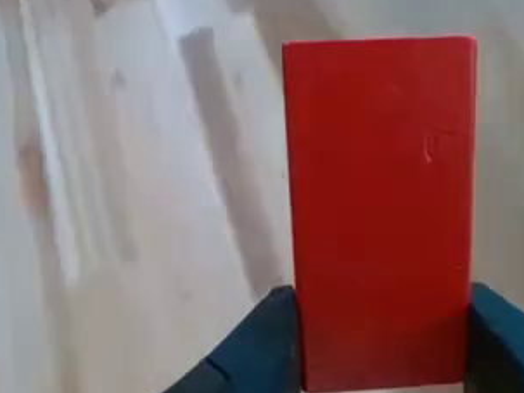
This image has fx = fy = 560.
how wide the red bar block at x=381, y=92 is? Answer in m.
It measures about 0.029 m.
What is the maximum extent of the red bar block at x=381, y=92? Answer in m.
Looks like 0.059 m.
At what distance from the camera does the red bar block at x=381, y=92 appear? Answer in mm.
Roughly 86 mm from the viewpoint.
